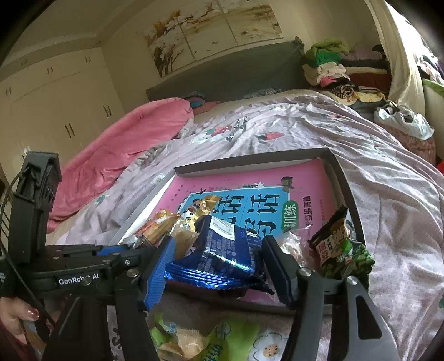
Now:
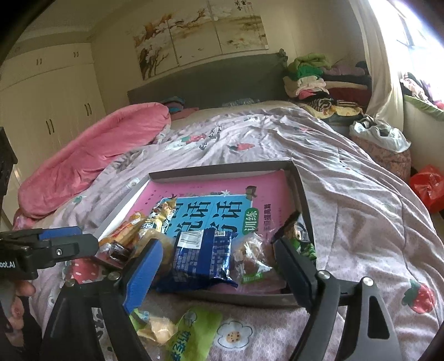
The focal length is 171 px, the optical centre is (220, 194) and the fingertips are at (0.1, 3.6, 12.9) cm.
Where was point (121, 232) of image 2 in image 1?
[145, 232]
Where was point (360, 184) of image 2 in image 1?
[399, 172]
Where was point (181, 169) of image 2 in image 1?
[209, 162]
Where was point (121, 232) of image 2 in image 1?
[146, 232]
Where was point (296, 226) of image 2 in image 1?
[346, 224]
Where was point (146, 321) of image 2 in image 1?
[173, 334]
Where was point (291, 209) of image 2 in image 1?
[333, 201]
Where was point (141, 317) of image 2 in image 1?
[166, 329]
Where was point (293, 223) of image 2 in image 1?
[342, 221]
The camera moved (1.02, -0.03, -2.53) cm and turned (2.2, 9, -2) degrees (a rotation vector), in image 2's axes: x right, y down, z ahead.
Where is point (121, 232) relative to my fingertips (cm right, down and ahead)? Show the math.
Match in image 1: (145, 232)
Lens distortion: too large to triangulate
Estimated depth ≈ 20.9 cm
Right of the camera ≈ -14.1 cm
Down from the camera ≈ 5.5 cm
Offset = (right, down, depth) - fingertips = (-14.1, 5.5, 20.9) - (0.1, 3.6, 12.9) = (-14.2, 1.9, 8.0) cm
Between the fingers? no
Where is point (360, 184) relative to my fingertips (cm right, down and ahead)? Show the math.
Match in image 1: (399, 172)
Lens distortion: too large to triangulate
Estimated depth ≈ 20.7 cm
Right of the camera ≈ 22.9 cm
Down from the camera ≈ -1.6 cm
Offset = (right, down, depth) - fingertips = (22.9, -1.6, 20.7) - (0.1, 3.6, 12.9) = (22.8, -5.2, 7.8) cm
Between the fingers? no
